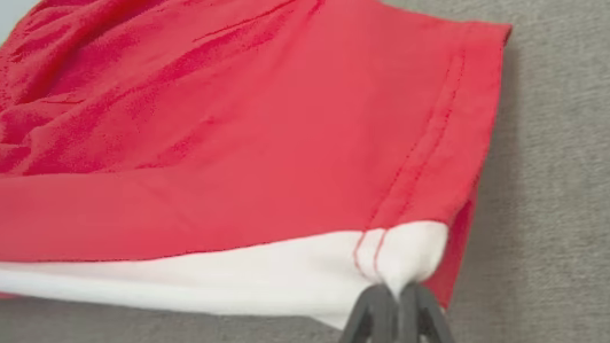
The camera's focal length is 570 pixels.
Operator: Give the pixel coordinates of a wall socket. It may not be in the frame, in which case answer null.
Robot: null
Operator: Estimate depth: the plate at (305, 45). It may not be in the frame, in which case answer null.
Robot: null
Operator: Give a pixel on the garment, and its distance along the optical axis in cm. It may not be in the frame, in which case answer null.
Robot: (223, 127), 25.4 centimetres
